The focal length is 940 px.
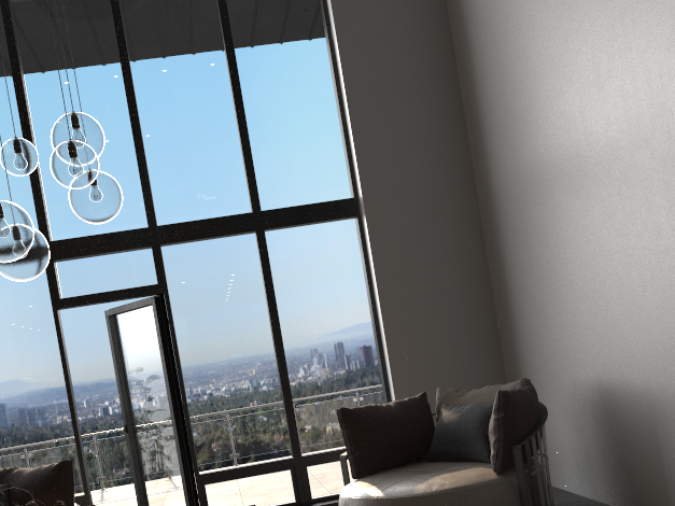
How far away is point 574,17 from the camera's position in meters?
5.72

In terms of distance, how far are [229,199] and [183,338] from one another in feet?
3.99

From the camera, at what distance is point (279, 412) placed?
778 centimetres

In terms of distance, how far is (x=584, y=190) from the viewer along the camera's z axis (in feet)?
19.2

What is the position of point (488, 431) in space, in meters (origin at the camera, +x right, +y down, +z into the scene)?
(0.97, 1.15, 5.99)

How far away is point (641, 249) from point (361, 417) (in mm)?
2242

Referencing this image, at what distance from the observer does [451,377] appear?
774 centimetres

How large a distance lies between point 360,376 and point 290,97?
7.89 ft

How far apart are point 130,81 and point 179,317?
6.34 feet

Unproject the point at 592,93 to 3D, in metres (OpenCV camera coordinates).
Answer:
(1.46, -0.90, 5.59)

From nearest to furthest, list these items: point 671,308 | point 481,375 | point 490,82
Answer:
1. point 671,308
2. point 490,82
3. point 481,375

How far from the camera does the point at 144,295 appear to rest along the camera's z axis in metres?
7.65

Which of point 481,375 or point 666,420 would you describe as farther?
point 481,375

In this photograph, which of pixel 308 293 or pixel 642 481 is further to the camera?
pixel 308 293

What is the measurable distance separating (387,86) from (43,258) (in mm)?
4559

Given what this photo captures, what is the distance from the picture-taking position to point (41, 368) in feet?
24.8

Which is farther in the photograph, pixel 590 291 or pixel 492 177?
pixel 492 177

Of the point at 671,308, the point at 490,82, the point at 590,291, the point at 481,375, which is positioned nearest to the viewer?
the point at 671,308

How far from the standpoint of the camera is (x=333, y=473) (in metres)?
7.75

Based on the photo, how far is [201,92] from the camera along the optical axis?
8.03m

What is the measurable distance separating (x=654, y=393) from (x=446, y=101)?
3552mm

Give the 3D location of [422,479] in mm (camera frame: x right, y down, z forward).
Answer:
(526, 1392, 5684)

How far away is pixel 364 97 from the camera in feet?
26.0
